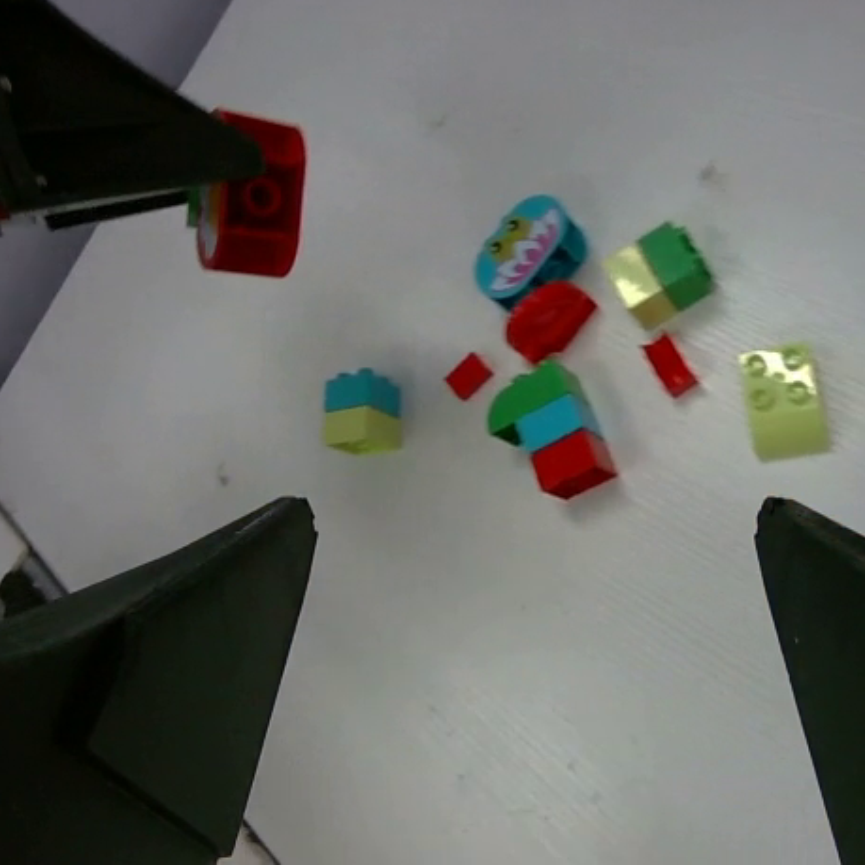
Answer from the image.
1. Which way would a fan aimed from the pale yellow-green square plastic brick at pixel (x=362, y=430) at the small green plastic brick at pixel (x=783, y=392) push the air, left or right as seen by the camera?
right
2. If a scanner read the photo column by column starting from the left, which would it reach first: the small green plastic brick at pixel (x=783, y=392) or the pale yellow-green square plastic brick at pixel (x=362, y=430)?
the pale yellow-green square plastic brick
